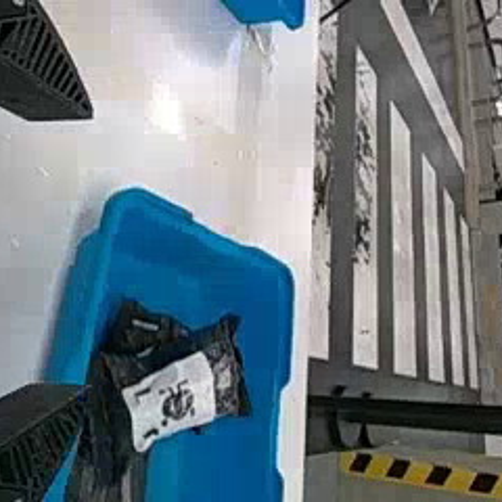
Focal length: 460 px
Seen from the camera, the white label located at [170, 400] lies at a depth of 13 inches.
